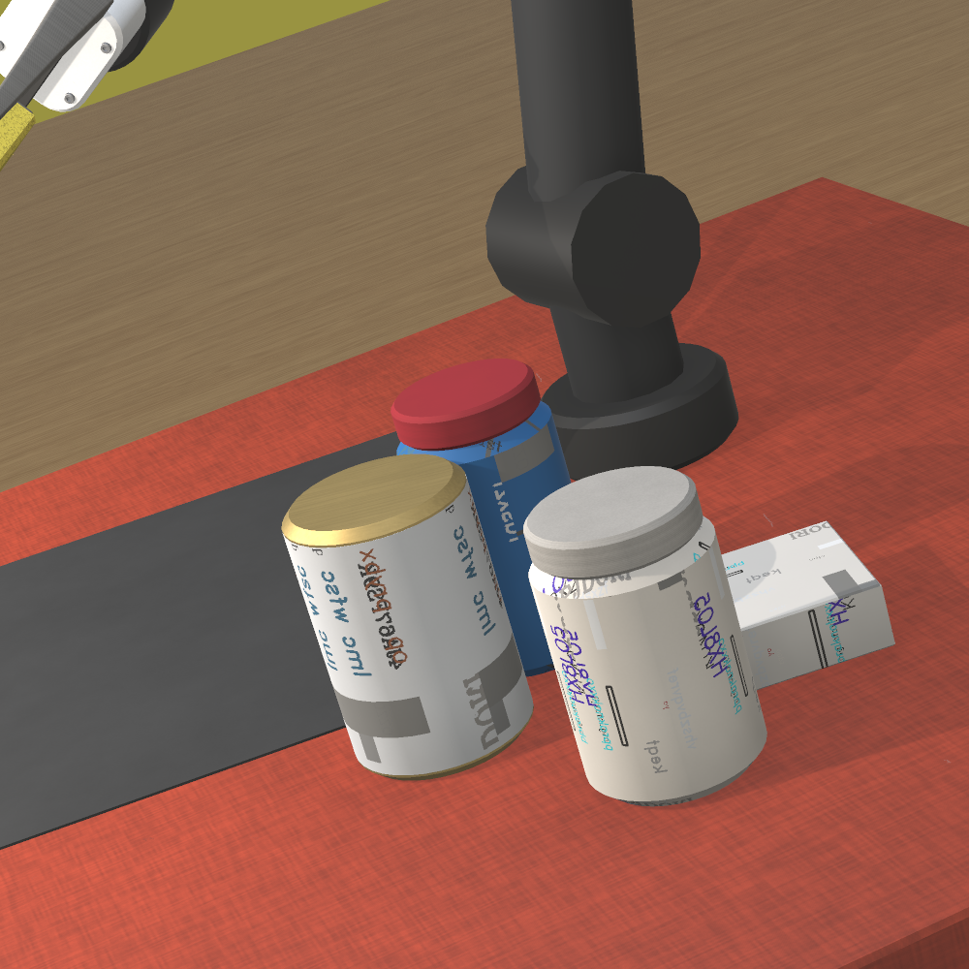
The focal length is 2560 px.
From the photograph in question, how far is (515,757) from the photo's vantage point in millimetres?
995

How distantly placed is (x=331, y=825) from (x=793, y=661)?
0.189m

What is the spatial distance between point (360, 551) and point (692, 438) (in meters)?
0.292

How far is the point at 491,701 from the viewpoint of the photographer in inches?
38.99

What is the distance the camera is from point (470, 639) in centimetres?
97.9

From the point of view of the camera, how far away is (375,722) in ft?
3.247

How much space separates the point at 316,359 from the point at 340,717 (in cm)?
248.4

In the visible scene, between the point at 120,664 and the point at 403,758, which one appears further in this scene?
the point at 120,664

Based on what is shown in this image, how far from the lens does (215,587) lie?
123.2 centimetres

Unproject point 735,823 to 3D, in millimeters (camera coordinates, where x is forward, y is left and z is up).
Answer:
(906, -89, -120)

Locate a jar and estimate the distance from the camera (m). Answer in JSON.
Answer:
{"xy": [644, 636], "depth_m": 0.897}

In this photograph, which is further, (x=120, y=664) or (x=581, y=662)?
(x=120, y=664)

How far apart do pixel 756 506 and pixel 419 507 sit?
0.241 metres

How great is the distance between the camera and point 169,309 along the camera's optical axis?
3951 millimetres

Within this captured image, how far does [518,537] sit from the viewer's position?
1024 mm

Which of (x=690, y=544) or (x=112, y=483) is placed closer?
(x=690, y=544)

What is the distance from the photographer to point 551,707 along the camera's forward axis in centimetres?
102.5

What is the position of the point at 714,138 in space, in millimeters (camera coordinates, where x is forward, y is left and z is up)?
(4008, -360, 542)
